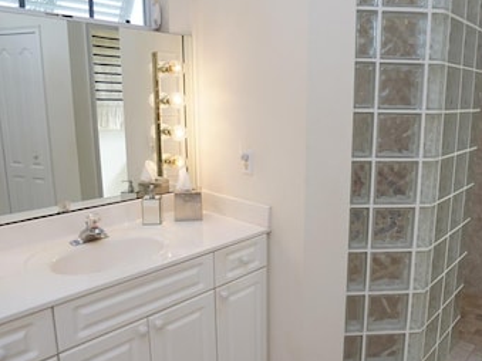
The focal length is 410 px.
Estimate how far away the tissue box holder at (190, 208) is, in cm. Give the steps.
Endpoints: (188, 191), (188, 221)
True size ≈ 14.5 cm
Apparent size = 221 - 191 = 30 px
Distance from the camera = focal length · true size / apparent size = 410 · 14.5 / 30 = 198.2 cm
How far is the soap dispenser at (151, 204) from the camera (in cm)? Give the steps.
Endpoints: (151, 182), (151, 225)
True size ≈ 20.2 cm
Apparent size = 225 - 182 = 43 px
Distance from the camera = focal length · true size / apparent size = 410 · 20.2 / 43 = 192.6 cm
